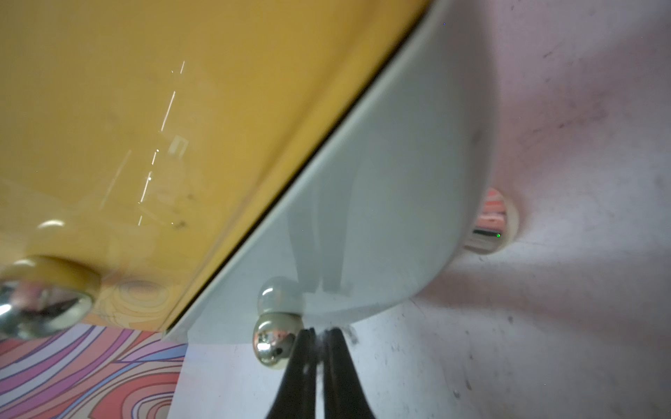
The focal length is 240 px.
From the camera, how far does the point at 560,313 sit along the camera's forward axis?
0.08 m

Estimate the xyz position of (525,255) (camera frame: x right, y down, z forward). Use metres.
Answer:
(0.077, 0.016, 0.089)

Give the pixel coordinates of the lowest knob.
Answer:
(273,344)

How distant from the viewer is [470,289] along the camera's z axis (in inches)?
3.99

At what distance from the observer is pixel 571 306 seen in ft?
0.25

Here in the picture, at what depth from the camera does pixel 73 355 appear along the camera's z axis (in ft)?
1.67

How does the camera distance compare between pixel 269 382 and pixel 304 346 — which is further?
pixel 269 382

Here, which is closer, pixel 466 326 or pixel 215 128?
pixel 215 128

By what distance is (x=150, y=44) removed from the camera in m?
0.04

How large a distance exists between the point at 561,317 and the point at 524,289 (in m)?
0.01

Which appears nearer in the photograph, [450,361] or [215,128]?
[215,128]

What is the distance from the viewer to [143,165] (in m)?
0.05

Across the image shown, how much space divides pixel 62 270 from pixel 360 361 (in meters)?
0.14

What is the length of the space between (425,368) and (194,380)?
19.32 inches

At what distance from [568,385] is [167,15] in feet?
0.42

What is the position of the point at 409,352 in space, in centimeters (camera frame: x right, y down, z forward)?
(4.2, 6.6, 11.5)

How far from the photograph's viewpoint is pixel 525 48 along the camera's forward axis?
0.370 ft

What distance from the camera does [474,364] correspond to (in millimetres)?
92
